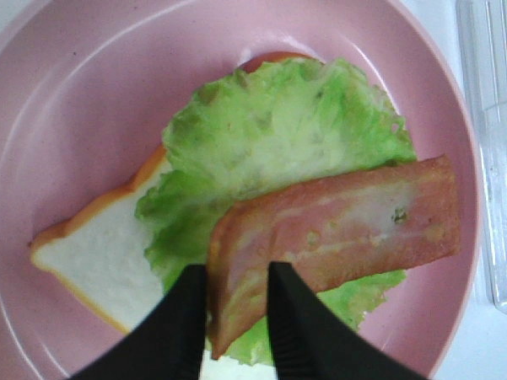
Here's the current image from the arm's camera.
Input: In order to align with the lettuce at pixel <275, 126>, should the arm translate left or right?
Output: right
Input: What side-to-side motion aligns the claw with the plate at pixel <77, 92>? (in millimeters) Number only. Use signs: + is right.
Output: -53
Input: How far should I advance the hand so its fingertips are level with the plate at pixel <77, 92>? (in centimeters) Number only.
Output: 4
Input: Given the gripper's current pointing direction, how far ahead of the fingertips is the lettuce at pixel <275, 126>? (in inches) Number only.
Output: 2
